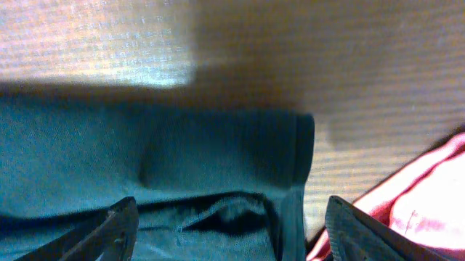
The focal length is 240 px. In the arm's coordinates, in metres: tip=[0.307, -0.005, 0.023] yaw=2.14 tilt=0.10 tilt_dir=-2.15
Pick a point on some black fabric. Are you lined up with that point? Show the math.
Black fabric: pixel (211, 167)
Spot straight below the gripper: (232, 181)
Gap right in the image ~ -0.012 m
Gap up in the image ~ 0.008 m
Image right, in the arm's axes = (cos(yaw), sin(yaw)) = (cos(2.14), sin(2.14)) = (-0.539, 0.842)
Image up, in the arm's axes = (-sin(yaw), cos(yaw)) = (-0.842, -0.539)
Move = gap right * image right + gap up * image up = -0.012 * (-0.539, 0.842) + 0.008 * (-0.842, -0.539) = (0.000, -0.014) m
Goal = tip + move = (0.307, -0.005) + (0.000, -0.014) = (0.307, -0.019) m
Distance to move = sqrt(0.000**2 + (-0.014)**2) = 0.014 m
Lined up (within 0.02 m)? 0.014 < 0.02, so yes
